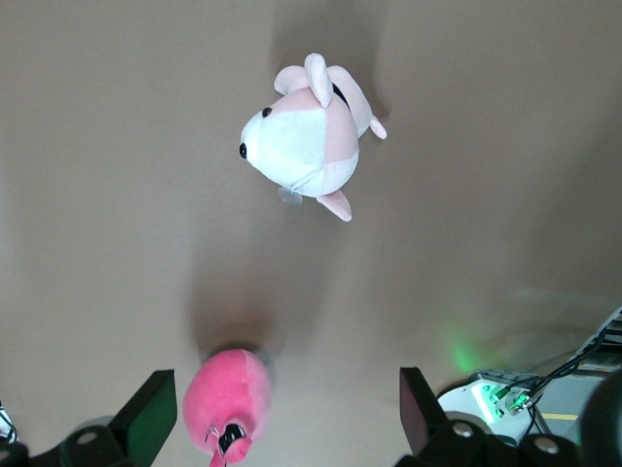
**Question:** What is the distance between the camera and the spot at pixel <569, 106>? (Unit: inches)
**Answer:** 19.4 inches, roughly.

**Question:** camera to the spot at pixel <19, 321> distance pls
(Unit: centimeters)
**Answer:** About 64.9 centimeters.

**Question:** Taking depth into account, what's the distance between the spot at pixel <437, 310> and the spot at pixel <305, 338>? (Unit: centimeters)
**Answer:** Roughly 25.0 centimeters.

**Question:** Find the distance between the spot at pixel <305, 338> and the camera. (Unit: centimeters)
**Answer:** Looks like 71.3 centimeters.

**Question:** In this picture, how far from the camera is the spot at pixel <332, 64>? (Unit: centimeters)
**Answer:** About 44.7 centimeters from the camera.

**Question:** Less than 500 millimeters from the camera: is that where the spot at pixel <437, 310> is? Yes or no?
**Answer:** no

